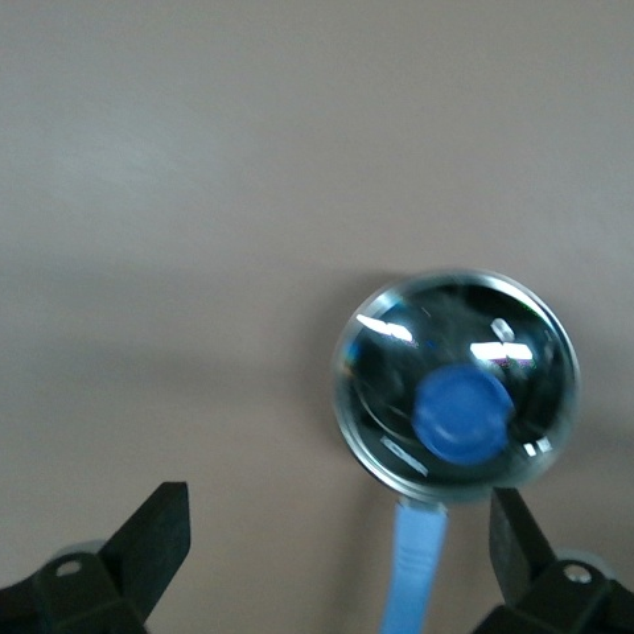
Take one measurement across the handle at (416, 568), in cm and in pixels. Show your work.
Physical size ≈ 3.4 cm
Edge pixels: (391, 565), (436, 571)
Size in pixels = √((436 − 391)² + (571 − 565)²) = 45 px
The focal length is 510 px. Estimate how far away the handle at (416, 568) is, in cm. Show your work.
Depth = focal length × physical size ÷ size in pixels = 510 × 3.4 ÷ 45 = 38.5 cm
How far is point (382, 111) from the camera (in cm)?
42.3
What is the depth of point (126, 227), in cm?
44.1
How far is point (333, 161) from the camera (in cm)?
42.9
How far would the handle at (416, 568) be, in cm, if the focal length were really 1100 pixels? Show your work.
Depth = focal length × physical size ÷ size in pixels = 1100 × 3.4 ÷ 45 = 83.1 cm
